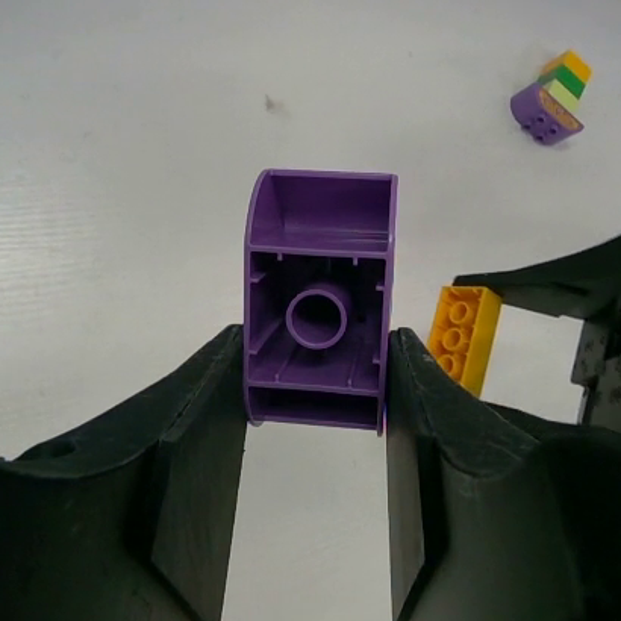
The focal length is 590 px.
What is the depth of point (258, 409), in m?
0.138
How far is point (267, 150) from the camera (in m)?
0.430
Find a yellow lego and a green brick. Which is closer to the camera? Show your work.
Yellow lego: pixel (468, 309), depth ≈ 32.9 cm
Green brick: pixel (559, 73), depth ≈ 52.9 cm
Compare the depths: 32.9 < 52.9
Closer to the camera: yellow lego
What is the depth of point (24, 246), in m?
0.354
